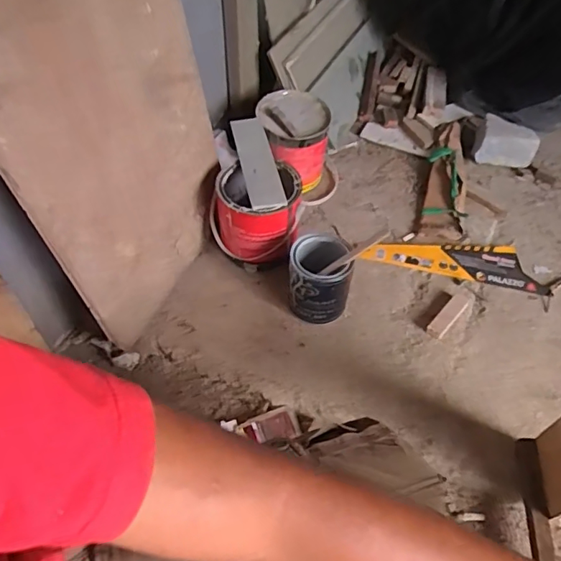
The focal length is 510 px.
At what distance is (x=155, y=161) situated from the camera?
0.814 metres

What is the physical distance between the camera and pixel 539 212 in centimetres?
109.8

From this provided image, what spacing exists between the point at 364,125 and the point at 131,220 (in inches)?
27.17

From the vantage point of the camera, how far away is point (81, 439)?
245mm

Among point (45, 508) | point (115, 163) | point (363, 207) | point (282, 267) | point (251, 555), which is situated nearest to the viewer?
point (45, 508)

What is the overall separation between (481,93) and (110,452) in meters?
1.286

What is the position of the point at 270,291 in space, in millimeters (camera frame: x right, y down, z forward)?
(-19, 20, 956)

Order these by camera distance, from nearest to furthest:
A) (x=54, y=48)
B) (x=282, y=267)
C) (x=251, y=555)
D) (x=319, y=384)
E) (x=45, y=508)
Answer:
(x=45, y=508) < (x=251, y=555) < (x=54, y=48) < (x=319, y=384) < (x=282, y=267)

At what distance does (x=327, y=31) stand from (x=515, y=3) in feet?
1.374

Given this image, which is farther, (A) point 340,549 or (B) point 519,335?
(B) point 519,335

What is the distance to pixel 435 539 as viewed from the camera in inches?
12.69

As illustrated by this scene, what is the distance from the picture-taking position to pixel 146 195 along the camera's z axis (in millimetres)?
819

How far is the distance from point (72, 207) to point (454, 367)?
64.3 cm

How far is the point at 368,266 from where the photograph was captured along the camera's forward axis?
39.37 inches

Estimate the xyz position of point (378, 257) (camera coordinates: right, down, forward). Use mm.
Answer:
(194, -46, 1006)

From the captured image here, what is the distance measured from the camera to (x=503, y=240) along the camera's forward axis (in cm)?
103.9

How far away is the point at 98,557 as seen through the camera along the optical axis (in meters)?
0.453

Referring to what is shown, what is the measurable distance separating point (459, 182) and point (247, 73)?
51.6cm

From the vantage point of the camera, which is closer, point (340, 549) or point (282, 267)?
point (340, 549)

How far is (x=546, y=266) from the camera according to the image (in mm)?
1001

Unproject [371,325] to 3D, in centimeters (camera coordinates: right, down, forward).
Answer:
(16.4, 8.1, 91.7)

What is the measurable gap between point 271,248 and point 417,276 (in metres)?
0.290
